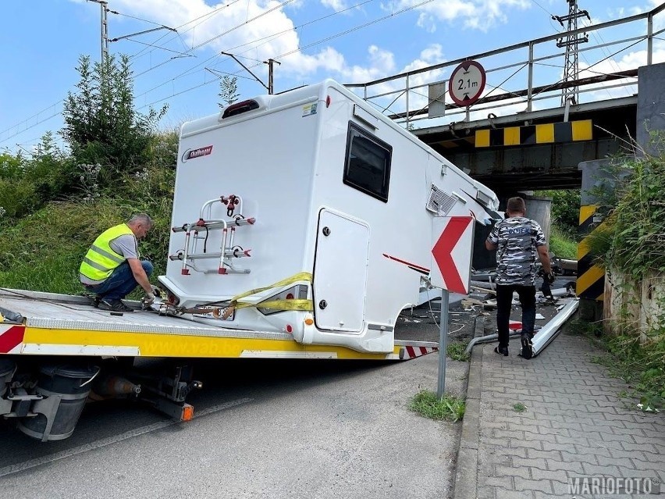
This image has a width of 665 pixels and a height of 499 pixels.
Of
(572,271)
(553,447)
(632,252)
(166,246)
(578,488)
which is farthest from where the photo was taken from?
(572,271)

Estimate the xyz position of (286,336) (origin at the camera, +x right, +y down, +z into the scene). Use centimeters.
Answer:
(-39, 75, 428)

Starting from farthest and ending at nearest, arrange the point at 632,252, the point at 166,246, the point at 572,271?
the point at 572,271, the point at 166,246, the point at 632,252

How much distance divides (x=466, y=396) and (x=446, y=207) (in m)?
2.92

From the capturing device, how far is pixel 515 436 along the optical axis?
355 cm

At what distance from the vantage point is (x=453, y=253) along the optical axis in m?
4.27

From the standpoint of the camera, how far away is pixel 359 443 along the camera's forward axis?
3615 millimetres

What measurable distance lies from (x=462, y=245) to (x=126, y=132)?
982 cm

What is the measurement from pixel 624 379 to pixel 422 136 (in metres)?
8.32

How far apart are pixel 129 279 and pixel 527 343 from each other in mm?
4320

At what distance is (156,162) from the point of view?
11586 mm

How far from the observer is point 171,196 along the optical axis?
10.4m

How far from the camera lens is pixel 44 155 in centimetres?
1261

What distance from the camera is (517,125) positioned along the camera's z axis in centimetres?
1068

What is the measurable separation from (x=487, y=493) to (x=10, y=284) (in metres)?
8.48

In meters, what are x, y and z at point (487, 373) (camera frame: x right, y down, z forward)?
(1.57, 1.26, 5.04)

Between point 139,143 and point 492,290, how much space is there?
857 cm

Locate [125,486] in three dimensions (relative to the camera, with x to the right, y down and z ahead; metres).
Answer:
(-1.20, 1.38, 2.88)

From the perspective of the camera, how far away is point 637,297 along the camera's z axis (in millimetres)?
5277

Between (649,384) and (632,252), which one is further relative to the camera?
(632,252)

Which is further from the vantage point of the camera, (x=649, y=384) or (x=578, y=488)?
(x=649, y=384)

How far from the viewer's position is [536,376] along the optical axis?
4.95 m

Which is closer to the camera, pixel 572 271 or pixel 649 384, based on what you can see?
pixel 649 384
